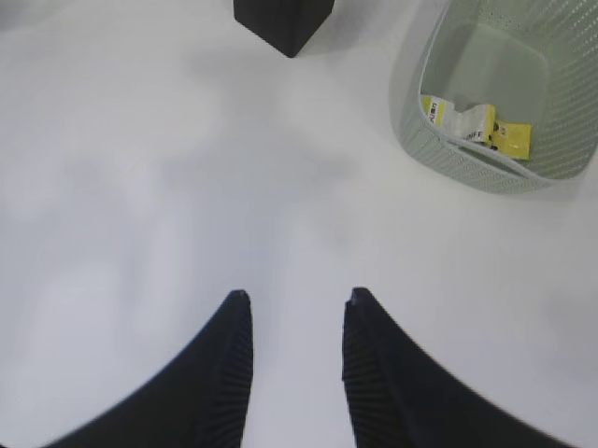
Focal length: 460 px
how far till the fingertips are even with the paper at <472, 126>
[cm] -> 32.4
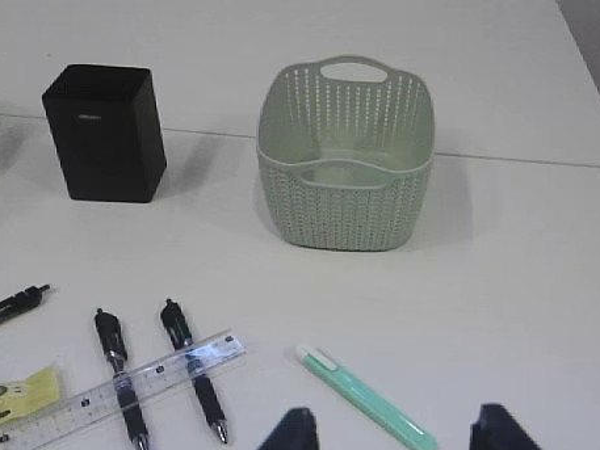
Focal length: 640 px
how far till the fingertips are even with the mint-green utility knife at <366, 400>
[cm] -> 27.4
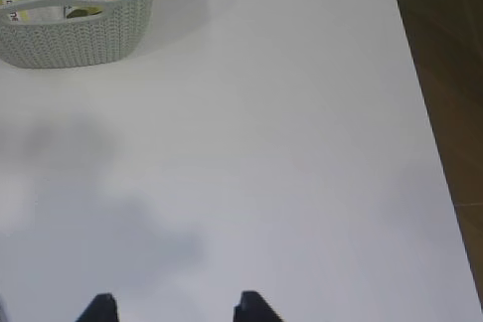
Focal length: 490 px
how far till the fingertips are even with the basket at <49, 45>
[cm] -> 28.7
